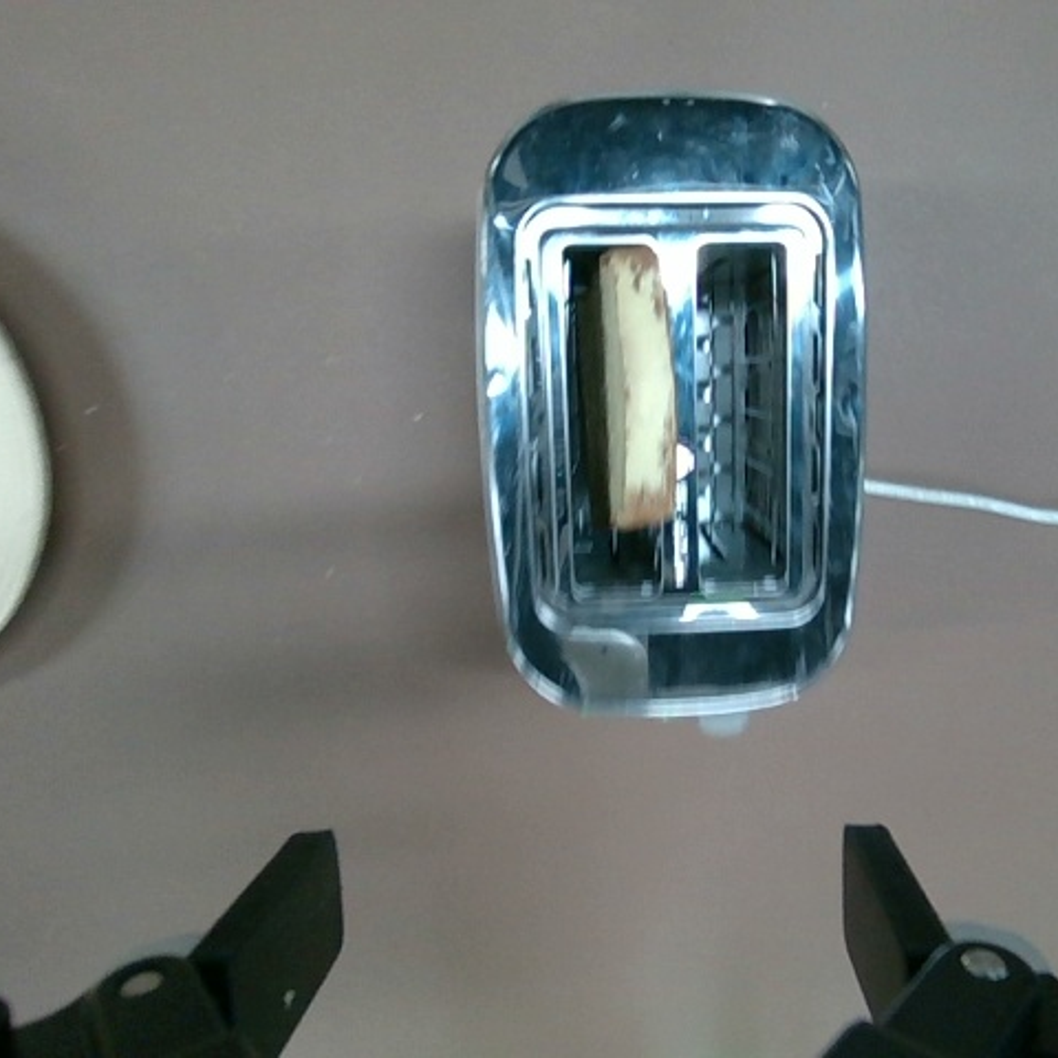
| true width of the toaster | 0.152 metres |
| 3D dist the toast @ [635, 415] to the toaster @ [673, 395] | 0.015 metres |
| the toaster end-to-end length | 0.246 metres |
